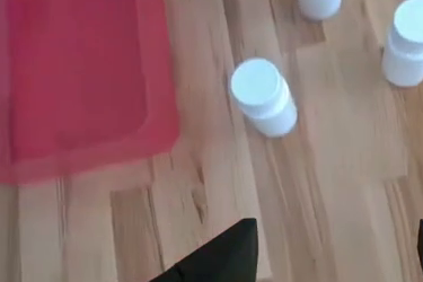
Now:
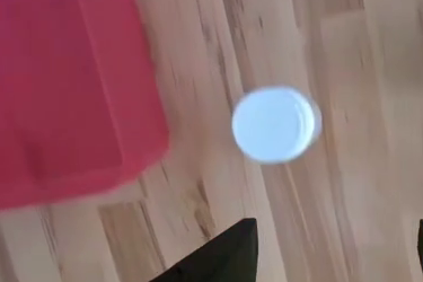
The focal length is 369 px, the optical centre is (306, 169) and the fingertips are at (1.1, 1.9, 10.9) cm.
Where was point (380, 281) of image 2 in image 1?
[349, 246]
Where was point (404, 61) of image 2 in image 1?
[355, 73]
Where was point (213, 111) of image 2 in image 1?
[215, 113]
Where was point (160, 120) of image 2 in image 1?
[174, 118]
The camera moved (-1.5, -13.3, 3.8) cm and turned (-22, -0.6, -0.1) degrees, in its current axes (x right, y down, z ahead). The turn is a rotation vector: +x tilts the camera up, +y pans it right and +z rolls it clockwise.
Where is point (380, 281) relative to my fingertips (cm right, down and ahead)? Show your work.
Match in image 1: (349, 246)
Lens distortion: small
Corrected for the turn = (349, 246) rotated by (22, 0.6, 0.1) degrees = (353, 103)
Shift in y = 103 - 281 = -178 px
Pixels from centre = 103 - 169 = -66 px
Depth = (focal length × move down - pixels from centre × move ahead) / shift = (369 × (-13.3) - (-66) × 3.8) / (-178) = (-4907.7 - (-250.8)) / (-178) = -4656.9 / (-178) = 26.2 cm
Right of the camera = (x - centre x) × depth / focal length = (380 - 306) × 26.2 / 369 = 5.3 cm
Down from the camera = (y - centre y) × depth / focal length = (281 - 169) × 26.2 / 369 = 8.0 cm
From the fingertips = (right, down, depth) - fingertips = (5.3, 8.0, 26.2) - (1.1, 1.9, 10.9) = (4.2, 6.1, 15.3) cm
Would closing now pinch that exact spot? no
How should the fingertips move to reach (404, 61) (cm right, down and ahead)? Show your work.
Match in image 1: (355, 73)
Lens distortion: small
Corrected for the turn = (355, 73) rotated by (22, 0.6, 0.1) degrees = (370, -105)
Shift in y = -105 - 61 = -166 px
Pixels from centre = -105 - 169 = -274 px
Depth = (focal length × move down - pixels from centre × move ahead) / shift = (369 × (-13.3) - (-274) × 3.8) / (-166) = (-4907.7 - (-1041.2)) / (-166) = -3866.5 / (-166) = 23.3 cm
Right of the camera = (x - centre x) × depth / focal length = (404 - 306) × 23.3 / 369 = 6.2 cm
Down from the camera = (y - centre y) × depth / focal length = (61 - 169) × 23.3 / 369 = -6.8 cm
From the fingertips = (right, down, depth) - fingertips = (6.2, -6.8, 23.3) - (1.1, 1.9, 10.9) = (5.1, -8.7, 12.4) cm
Would closing now pinch that exact spot? no
